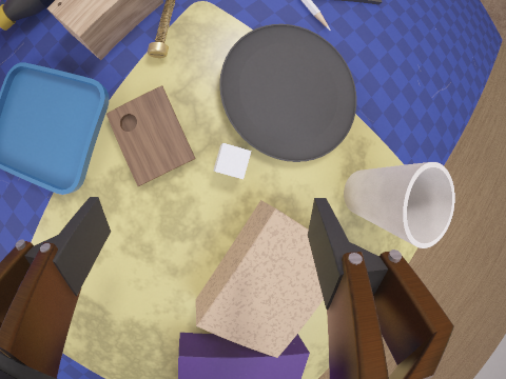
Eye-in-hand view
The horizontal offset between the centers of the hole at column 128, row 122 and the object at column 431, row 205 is 10 inches.
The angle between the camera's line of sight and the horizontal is 77 deg.
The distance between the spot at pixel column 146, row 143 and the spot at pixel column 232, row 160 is 3 inches.
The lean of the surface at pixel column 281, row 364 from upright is 90 deg.
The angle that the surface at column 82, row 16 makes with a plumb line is 90 deg.
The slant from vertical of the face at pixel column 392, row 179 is 6 deg.
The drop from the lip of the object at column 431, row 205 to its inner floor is 4 inches.
